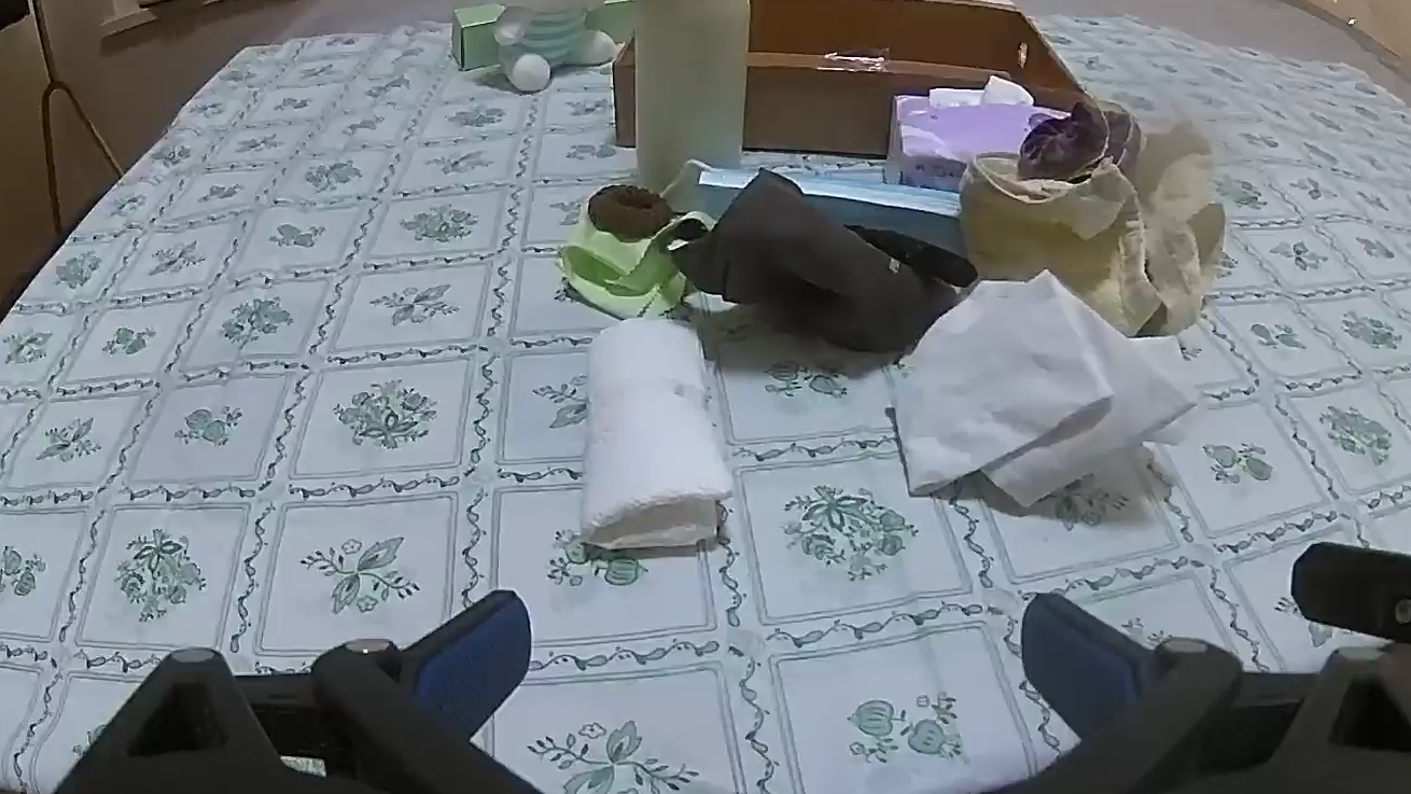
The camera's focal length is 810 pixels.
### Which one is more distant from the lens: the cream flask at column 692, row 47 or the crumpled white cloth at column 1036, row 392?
The cream flask.

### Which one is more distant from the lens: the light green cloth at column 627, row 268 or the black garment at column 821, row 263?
The light green cloth.

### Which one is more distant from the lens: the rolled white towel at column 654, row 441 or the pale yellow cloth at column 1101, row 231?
The pale yellow cloth.

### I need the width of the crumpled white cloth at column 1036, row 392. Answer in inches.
4.1 in.

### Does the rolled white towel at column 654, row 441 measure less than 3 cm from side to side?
No.

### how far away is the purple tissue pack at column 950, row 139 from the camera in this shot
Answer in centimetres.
44.4 cm.

